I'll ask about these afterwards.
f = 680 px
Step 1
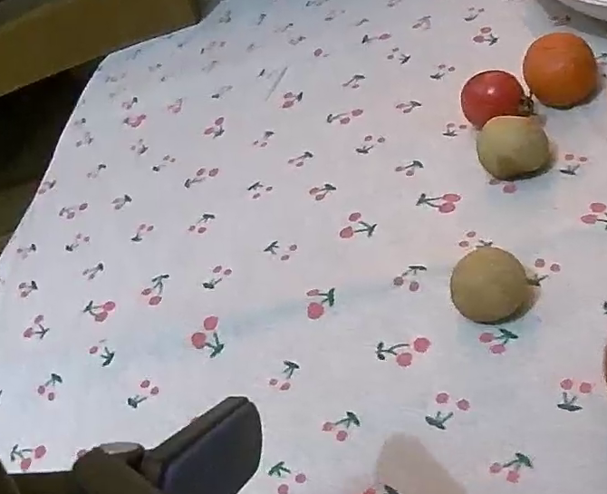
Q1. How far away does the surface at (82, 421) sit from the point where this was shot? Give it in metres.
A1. 0.249 m

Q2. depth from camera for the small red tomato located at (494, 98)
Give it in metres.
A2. 0.276 m

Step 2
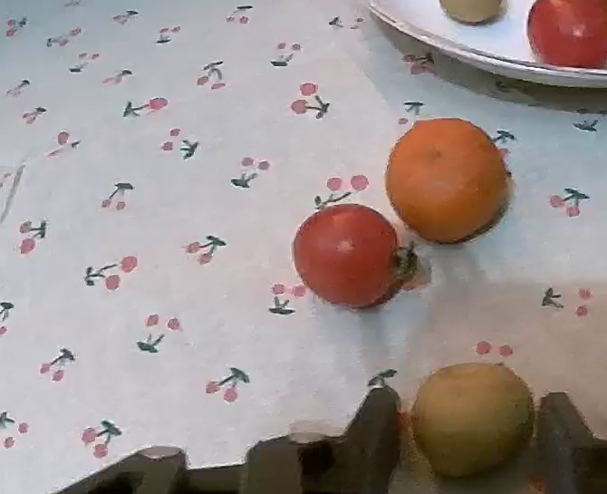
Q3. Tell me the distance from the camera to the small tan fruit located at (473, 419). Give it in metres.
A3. 0.134 m

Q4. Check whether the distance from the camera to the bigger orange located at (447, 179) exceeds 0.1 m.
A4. yes

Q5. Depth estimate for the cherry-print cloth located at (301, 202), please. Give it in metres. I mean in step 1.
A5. 0.298 m

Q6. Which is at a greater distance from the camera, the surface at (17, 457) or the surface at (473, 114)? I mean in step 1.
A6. the surface at (473, 114)

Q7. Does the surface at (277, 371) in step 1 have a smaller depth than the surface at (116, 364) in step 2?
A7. no

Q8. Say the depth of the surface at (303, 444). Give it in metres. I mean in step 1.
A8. 0.212 m

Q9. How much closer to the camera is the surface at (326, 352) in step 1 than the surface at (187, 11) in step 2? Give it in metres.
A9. 0.052 m

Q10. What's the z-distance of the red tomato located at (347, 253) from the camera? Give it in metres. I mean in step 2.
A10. 0.172 m

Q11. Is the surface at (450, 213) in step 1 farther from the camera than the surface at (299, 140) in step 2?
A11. yes

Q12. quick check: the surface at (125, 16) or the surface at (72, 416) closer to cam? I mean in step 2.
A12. the surface at (72, 416)

